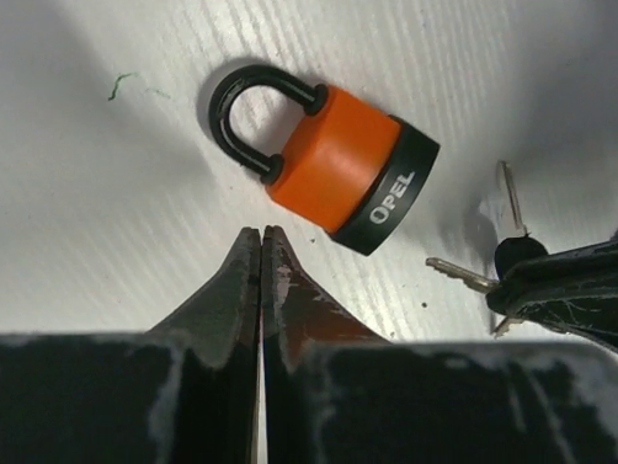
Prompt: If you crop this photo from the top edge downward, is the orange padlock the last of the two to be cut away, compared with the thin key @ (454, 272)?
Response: No

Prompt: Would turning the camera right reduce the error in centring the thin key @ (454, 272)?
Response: Yes

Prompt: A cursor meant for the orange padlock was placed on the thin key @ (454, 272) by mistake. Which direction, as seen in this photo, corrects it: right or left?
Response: Left

